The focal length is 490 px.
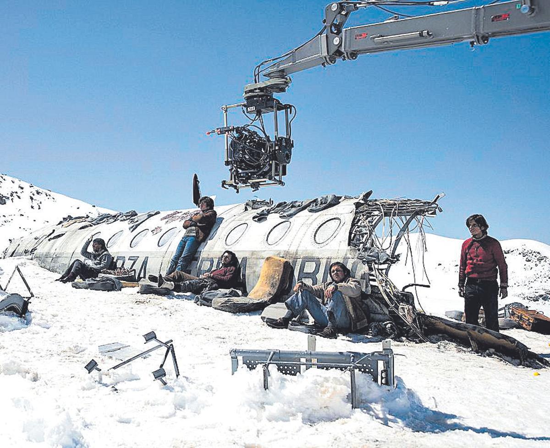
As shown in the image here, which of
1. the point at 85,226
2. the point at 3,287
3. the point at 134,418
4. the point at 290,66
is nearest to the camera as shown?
the point at 134,418

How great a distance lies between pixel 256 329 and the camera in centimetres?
777

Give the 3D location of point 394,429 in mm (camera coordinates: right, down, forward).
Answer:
(943, 1626, 3869)

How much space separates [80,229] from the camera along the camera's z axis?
55.8 feet

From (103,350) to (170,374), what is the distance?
716 millimetres

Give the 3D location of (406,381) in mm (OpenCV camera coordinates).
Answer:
(1369, 1639, 5105)

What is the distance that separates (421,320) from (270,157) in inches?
132

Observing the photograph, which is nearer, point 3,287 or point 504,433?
point 504,433

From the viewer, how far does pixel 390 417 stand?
13.4ft

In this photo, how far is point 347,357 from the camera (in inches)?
173

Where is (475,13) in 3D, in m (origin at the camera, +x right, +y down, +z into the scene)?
(2.19, -2.30, 5.36)

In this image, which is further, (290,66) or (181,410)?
(290,66)

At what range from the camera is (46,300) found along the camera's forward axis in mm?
9281

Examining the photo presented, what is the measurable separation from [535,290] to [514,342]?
33.1 ft

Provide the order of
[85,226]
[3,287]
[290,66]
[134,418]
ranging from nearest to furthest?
1. [134,418]
2. [290,66]
3. [3,287]
4. [85,226]

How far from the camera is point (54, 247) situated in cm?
1659

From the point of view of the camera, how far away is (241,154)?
7.50 meters

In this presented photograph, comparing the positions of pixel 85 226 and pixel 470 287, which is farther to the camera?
pixel 85 226

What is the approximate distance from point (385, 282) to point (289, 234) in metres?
3.03

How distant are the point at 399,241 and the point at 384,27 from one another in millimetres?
3998

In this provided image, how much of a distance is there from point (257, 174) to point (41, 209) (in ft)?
106

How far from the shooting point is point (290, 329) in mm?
7664

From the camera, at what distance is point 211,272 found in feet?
35.2
